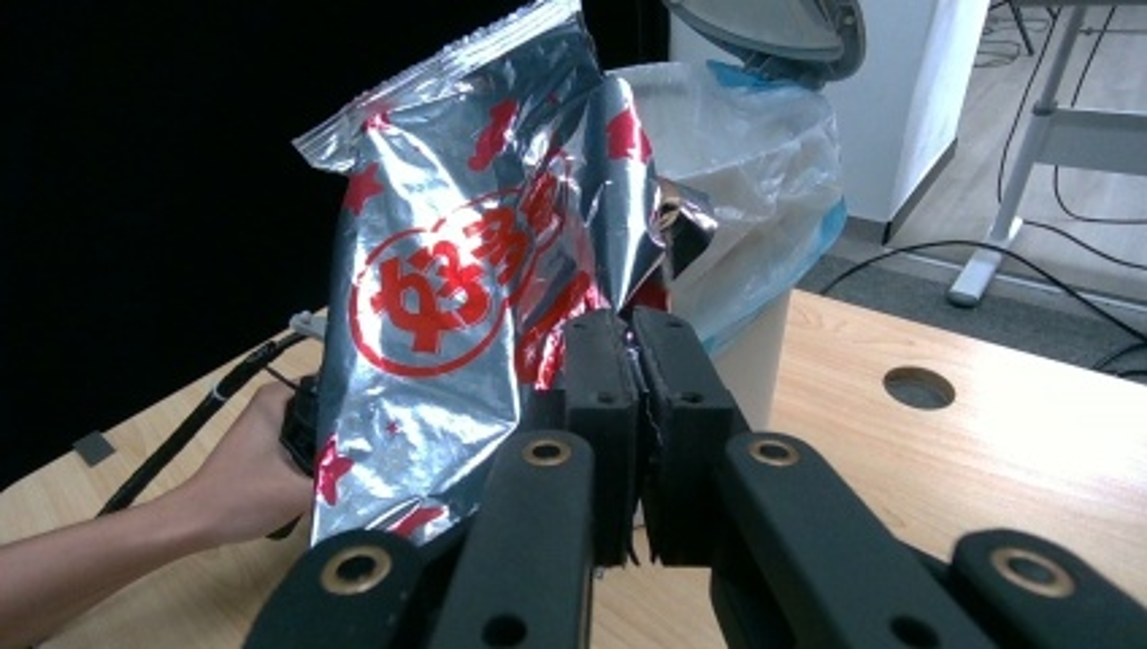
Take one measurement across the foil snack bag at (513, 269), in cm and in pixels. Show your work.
True size: about 7.4 cm
Edge pixels: (334, 277), (655, 264)
Size in the image = sqrt((655 - 334)^2 + (277 - 264)^2) = 321 px
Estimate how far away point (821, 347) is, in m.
0.507
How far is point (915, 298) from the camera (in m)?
1.556
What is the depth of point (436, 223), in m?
0.144
